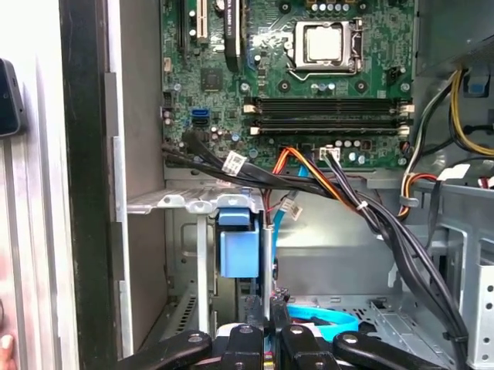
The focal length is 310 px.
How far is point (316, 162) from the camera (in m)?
0.302
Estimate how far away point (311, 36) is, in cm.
29.1
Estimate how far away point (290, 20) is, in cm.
29.4
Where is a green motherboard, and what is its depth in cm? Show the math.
Location: (199, 82)
Opposite edges: (163, 84), (411, 84)
Span in pixels = 411 - 163 = 248 px
True span ≈ 24.4 cm
Distance = focal length · true span / span in pixels = 310 · 24.4 / 248 = 30.5 cm
